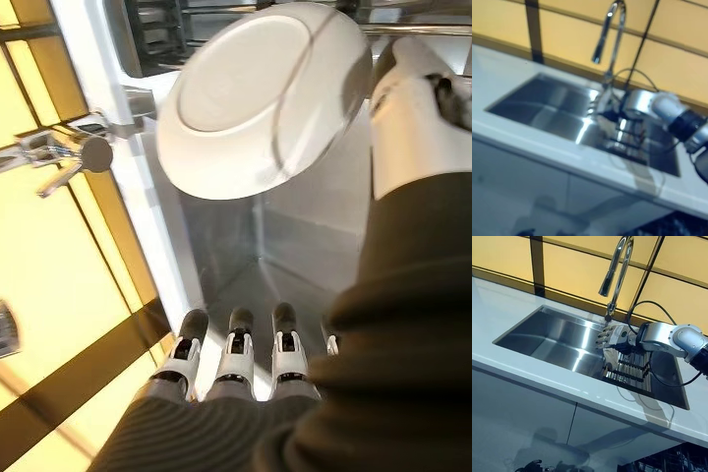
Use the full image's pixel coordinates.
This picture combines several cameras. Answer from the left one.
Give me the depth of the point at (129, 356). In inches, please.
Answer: 25.3 in
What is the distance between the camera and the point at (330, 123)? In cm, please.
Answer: 19.1 cm
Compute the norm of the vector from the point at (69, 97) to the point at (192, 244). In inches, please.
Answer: 10.2 in
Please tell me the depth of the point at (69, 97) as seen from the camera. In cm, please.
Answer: 41.0 cm
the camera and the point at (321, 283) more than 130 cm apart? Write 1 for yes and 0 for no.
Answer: 0
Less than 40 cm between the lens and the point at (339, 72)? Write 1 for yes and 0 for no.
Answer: 1
